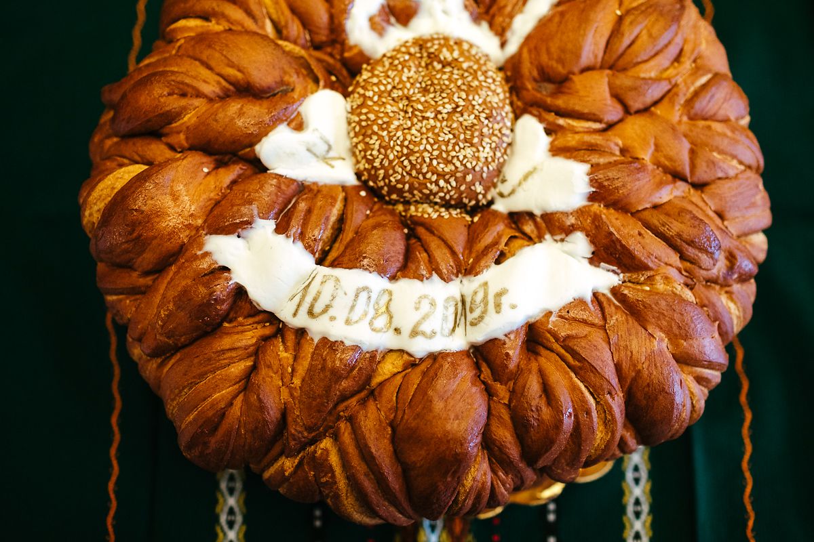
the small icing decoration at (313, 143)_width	5.0 centimeters
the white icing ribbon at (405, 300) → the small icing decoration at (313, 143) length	10.1 centimeters
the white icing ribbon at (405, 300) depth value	48.4 centimeters
